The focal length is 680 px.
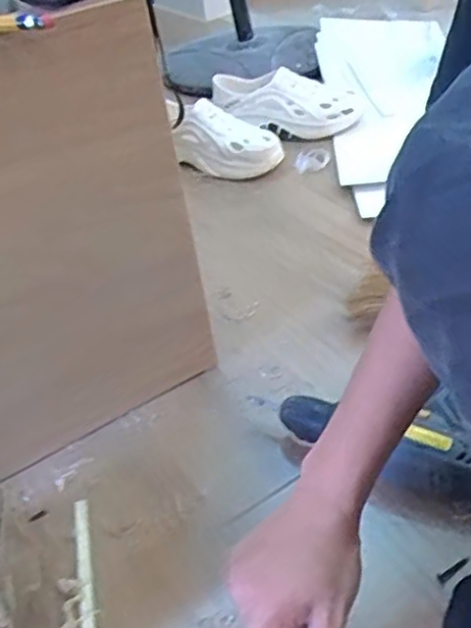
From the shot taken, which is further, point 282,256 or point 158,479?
point 282,256

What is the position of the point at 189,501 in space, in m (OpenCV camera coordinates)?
(-0.040, 0.161, 0.600)

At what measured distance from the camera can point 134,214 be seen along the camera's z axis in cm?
57.9

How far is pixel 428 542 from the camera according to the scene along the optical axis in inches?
21.45

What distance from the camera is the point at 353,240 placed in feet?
2.880

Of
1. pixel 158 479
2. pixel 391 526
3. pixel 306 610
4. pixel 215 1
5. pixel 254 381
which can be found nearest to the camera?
pixel 306 610

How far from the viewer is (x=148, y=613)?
0.527 meters

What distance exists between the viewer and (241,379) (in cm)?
70.0

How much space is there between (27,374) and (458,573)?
38.4cm

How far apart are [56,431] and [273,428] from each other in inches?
7.92

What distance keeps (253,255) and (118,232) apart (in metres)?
0.324

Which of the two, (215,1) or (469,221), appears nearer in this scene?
(469,221)

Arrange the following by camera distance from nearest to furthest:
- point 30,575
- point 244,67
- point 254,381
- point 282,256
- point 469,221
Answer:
1. point 469,221
2. point 30,575
3. point 254,381
4. point 282,256
5. point 244,67

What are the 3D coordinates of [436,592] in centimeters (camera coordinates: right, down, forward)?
(14.9, 20.5, 51.1)

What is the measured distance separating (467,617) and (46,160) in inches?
17.57

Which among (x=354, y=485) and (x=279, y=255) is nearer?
(x=354, y=485)

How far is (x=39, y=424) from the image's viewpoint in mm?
626

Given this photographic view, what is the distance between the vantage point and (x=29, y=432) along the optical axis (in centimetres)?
62.4

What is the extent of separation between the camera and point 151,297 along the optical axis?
631mm

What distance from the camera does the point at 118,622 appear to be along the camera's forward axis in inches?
20.64

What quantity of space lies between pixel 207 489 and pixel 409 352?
0.816ft

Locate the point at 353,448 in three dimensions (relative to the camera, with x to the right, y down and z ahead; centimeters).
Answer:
(7.6, 8.6, 44.1)

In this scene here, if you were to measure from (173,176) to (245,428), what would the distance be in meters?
0.246
